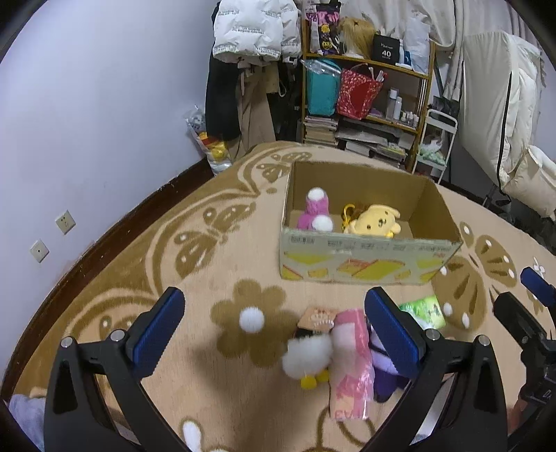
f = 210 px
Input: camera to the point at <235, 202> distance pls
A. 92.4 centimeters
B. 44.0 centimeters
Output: B
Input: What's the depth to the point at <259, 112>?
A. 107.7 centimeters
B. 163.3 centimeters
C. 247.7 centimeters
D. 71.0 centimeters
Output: A
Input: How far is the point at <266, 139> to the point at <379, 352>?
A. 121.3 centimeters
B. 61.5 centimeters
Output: A
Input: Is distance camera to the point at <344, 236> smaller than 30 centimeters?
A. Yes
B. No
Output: A
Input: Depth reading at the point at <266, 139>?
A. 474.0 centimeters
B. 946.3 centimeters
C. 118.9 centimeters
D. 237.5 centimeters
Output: C
